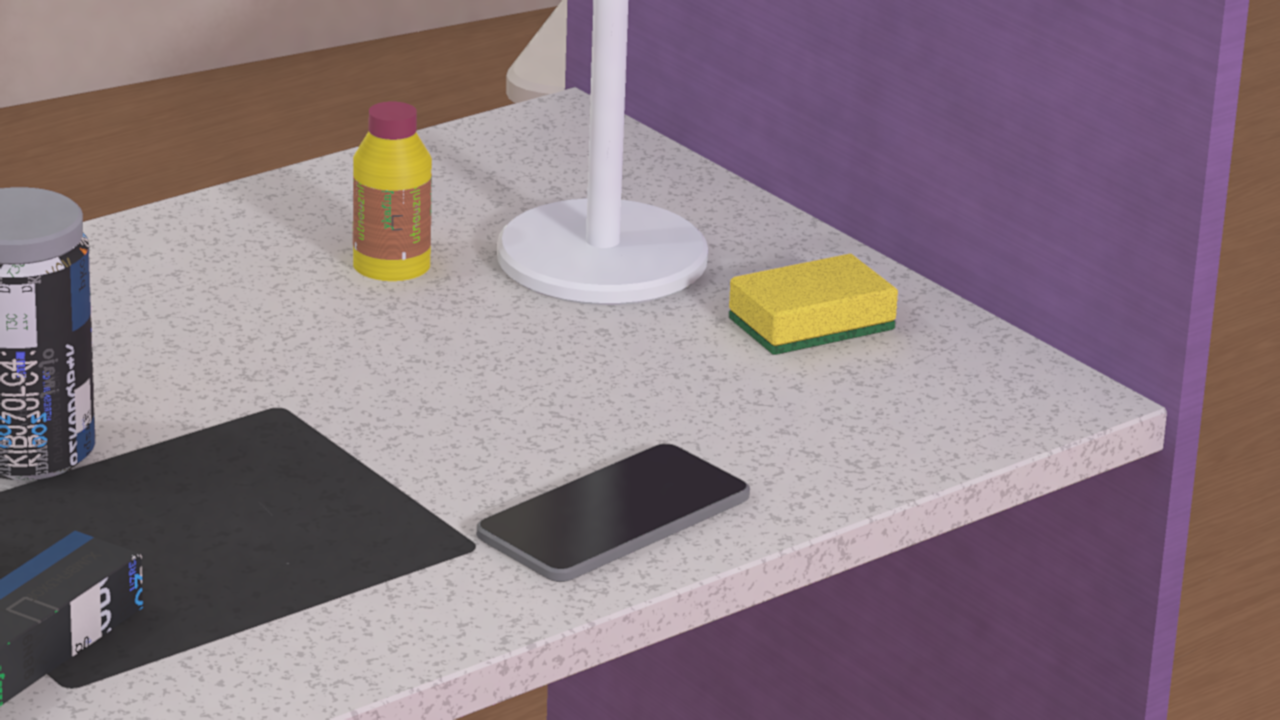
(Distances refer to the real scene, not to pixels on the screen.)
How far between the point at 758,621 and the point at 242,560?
2.209 feet

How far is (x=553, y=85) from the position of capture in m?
3.590

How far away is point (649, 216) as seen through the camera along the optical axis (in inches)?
98.99

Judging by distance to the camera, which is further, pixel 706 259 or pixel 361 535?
pixel 706 259

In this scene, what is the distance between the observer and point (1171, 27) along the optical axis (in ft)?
7.354

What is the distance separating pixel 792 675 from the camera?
8.894ft

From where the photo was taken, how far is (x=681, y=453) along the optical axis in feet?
7.354

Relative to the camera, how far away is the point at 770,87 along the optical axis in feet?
8.387

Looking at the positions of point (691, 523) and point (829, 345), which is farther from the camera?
point (829, 345)

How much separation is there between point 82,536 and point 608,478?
0.313m

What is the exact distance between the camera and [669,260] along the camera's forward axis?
8.060 feet

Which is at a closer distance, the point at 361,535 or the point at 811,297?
the point at 361,535

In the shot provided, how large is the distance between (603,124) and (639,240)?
9.0 cm

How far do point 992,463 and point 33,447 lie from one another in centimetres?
55.3

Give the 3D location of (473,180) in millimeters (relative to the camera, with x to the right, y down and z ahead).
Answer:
(-111, -120, 2588)

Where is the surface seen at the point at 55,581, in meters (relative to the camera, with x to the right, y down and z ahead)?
(-0.307, 0.116, 2.035)

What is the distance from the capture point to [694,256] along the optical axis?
96.98 inches
